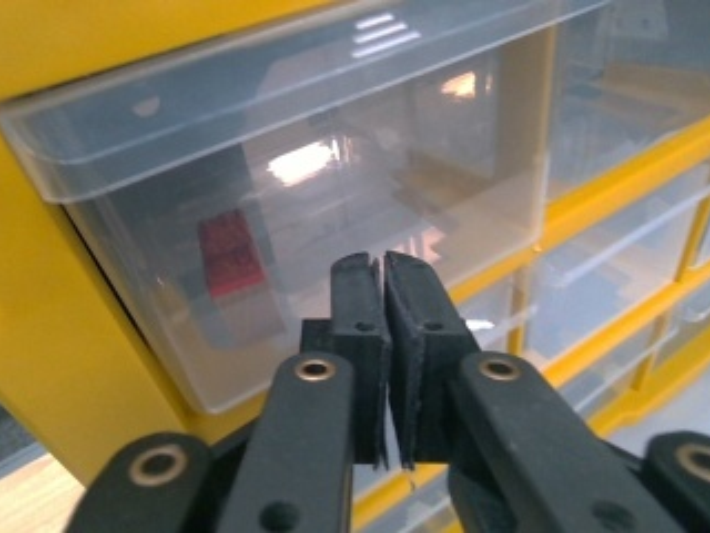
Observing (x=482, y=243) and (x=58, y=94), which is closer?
(x=58, y=94)

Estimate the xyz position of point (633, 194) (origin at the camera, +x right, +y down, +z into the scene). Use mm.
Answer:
(101, -26, 180)

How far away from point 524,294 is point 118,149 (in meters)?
0.14

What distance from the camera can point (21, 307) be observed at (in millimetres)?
74

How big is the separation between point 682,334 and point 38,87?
384 millimetres

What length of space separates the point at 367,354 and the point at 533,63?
92 mm

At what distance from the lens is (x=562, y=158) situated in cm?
16.0

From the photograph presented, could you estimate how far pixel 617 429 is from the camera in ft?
1.06

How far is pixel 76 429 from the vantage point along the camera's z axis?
9.1cm

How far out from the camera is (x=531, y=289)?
170mm

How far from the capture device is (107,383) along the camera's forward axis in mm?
90

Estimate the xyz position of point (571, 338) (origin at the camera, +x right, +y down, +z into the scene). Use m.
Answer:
(0.100, 0.034, 0.230)

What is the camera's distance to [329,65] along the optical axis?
0.271 feet

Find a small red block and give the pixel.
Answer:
[231,254]

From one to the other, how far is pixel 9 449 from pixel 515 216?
4.717ft

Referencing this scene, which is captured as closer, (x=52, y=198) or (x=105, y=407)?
(x=52, y=198)

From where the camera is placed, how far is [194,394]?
9.5 cm
